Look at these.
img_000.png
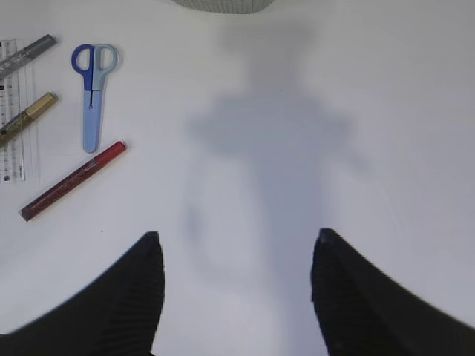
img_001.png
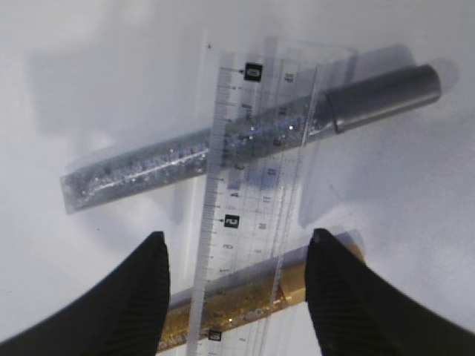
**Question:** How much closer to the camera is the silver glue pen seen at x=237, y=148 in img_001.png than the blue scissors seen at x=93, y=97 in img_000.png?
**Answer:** 288 millimetres

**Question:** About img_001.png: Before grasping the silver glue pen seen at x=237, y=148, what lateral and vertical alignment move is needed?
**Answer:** right by 1 millimetre, then up by 29 millimetres

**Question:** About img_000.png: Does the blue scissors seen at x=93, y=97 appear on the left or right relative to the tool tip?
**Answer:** left

